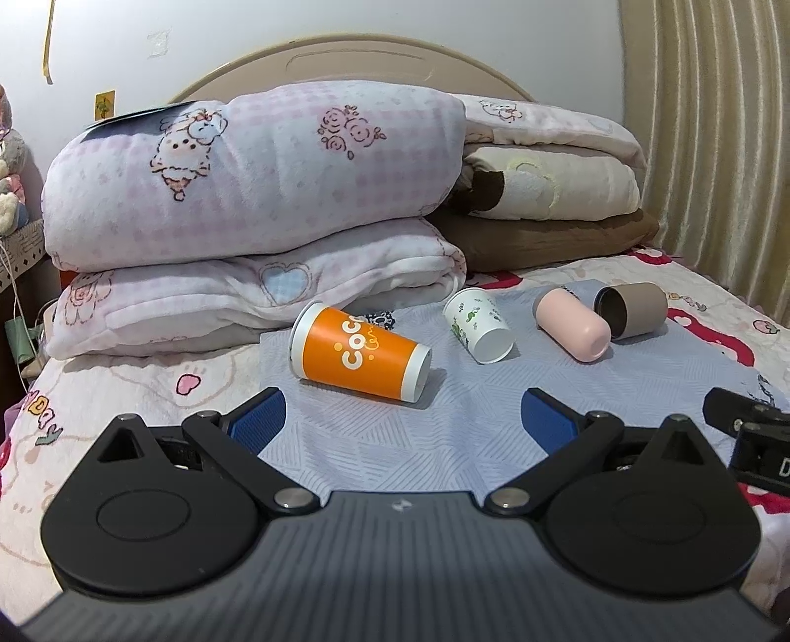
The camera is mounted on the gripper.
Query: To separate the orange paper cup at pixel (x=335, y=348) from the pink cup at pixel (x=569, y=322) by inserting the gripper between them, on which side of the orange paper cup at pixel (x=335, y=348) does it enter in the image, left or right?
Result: right
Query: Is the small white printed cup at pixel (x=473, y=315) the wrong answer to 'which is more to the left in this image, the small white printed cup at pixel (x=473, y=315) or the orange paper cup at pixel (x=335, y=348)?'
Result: yes
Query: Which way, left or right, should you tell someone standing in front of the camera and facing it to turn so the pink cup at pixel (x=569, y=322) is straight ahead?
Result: left
